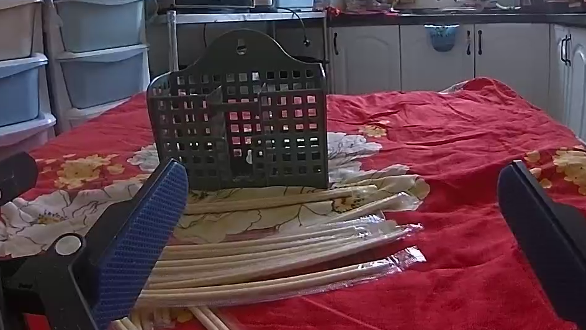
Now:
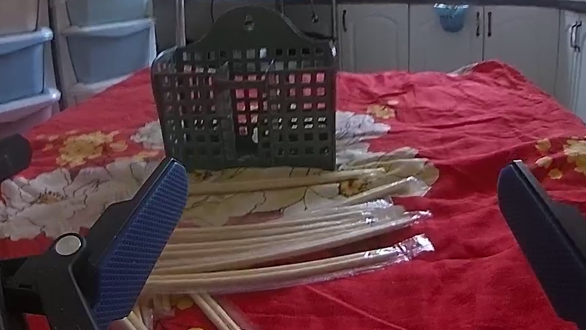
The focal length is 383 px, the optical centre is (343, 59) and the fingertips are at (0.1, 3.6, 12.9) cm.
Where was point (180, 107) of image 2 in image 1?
[176, 130]
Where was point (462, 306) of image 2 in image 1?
[455, 311]
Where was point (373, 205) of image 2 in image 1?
[366, 220]
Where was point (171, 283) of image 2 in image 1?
[170, 297]
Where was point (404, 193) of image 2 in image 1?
[396, 207]
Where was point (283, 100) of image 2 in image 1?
[276, 122]
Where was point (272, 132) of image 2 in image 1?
[265, 153]
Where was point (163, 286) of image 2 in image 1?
[163, 300]
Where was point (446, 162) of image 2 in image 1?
[436, 177]
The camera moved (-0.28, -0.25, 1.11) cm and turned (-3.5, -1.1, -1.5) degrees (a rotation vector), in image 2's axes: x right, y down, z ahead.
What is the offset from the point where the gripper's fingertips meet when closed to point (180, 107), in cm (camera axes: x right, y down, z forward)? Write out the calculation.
Match in image 1: (176, 130)
Lens distortion: too large to triangulate
Estimated depth ≈ 34.1 cm
Right of the camera ≈ -15.6 cm
Down from the camera ≈ 4.6 cm
From the fingertips = (right, down, depth) − fingertips = (-15.6, 4.6, 34.1) − (0.1, 3.6, 12.9) = (-15.7, 1.0, 21.2) cm
Between the fingers? no
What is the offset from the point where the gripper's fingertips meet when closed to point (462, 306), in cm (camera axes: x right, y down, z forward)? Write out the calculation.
Match in image 1: (455, 311)
Lens distortion: too large to triangulate
Estimated depth ≈ 17.5 cm
Right of the camera ≈ 6.7 cm
Down from the camera ≈ 13.9 cm
From the fingertips = (right, down, depth) − fingertips = (6.7, 13.9, 17.5) − (0.1, 3.6, 12.9) = (6.6, 10.3, 4.6) cm
Between the fingers? no
